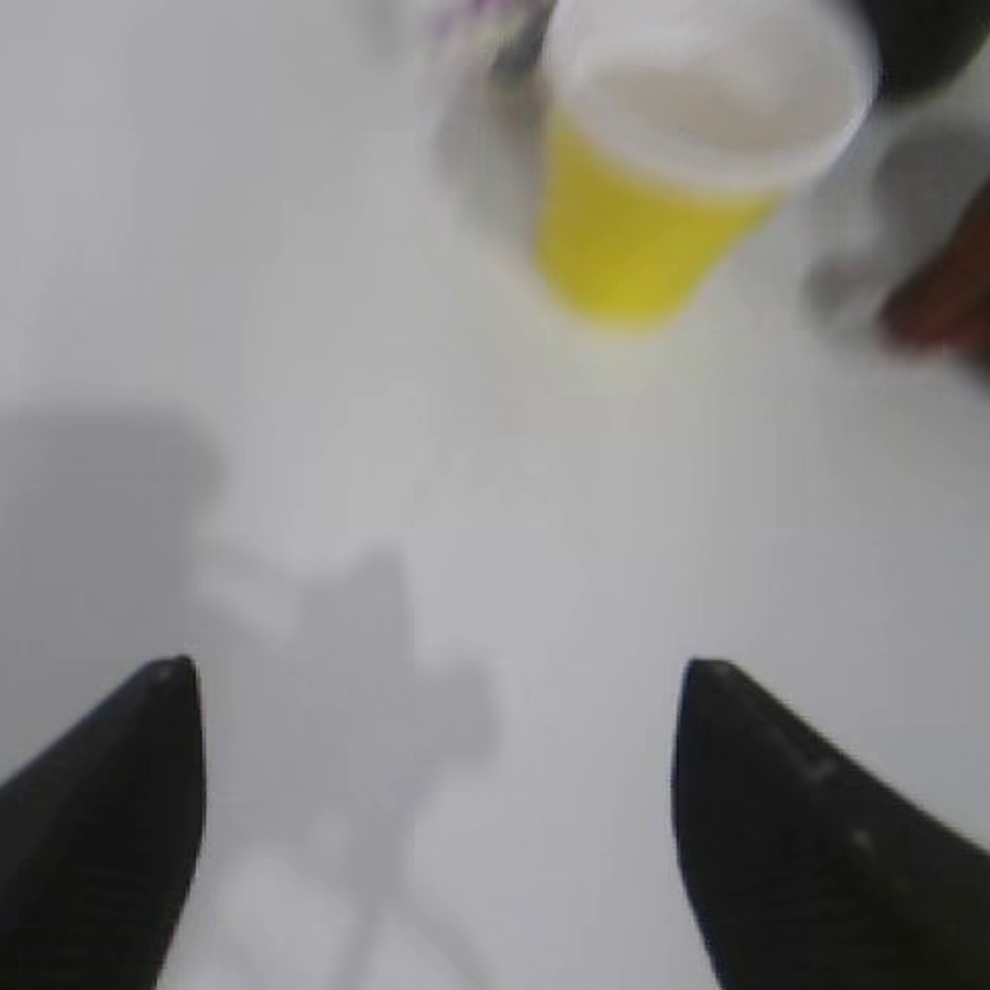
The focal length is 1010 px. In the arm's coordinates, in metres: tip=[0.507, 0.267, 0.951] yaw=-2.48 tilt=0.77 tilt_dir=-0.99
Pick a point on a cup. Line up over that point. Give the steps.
Cup: at (696, 108)
Spot straight below the gripper: (382, 824)
Error right in the image ≈ 0.070 m
Error up in the image ≈ 0.163 m
Image right, in the arm's axes = (cos(yaw), sin(yaw)) = (cos(-2.48), sin(-2.48)) = (-0.789, -0.614)
Image up, in the arm's axes = (-sin(yaw), cos(yaw)) = (0.614, -0.789)
Move = error right × image right + error up × image up = 0.070 × (-0.789, -0.614) + 0.163 × (0.614, -0.789) = (0.045, -0.172) m
Goal = tip + move = (0.507, 0.267) + (0.045, -0.172) = (0.552, 0.095) m
Distance to move = √(0.045² + (-0.172)²) = 0.178 m
Lined up before moving (within 0.02 m)? 0.178 ≥ 0.02, so no
